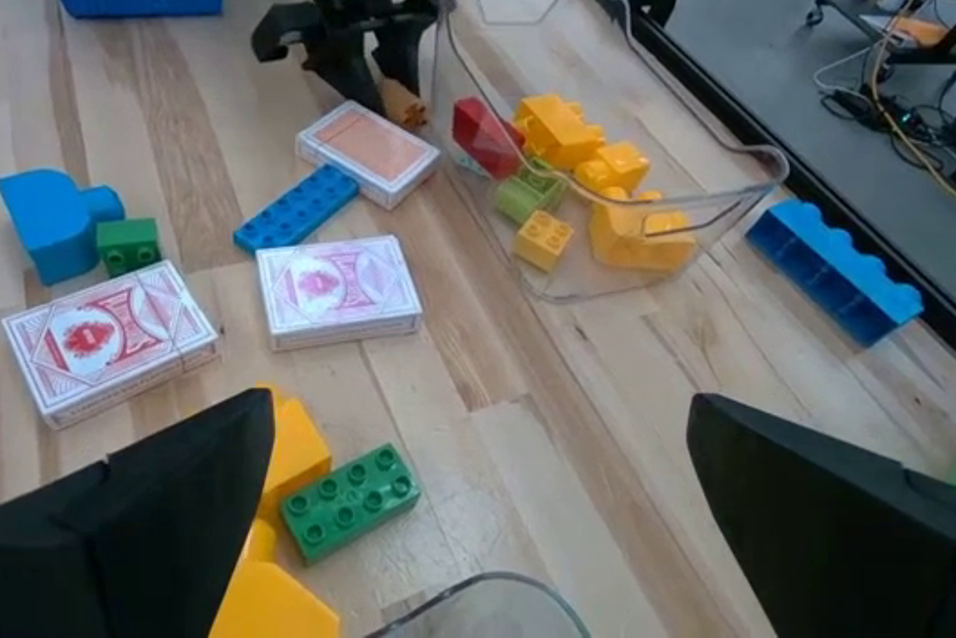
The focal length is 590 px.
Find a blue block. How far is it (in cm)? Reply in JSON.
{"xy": [869, 303], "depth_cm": 43.7}
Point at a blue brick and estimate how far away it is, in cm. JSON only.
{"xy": [294, 214], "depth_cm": 40.4}
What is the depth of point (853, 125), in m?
2.537
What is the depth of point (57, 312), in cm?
31.8
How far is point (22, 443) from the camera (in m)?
0.293
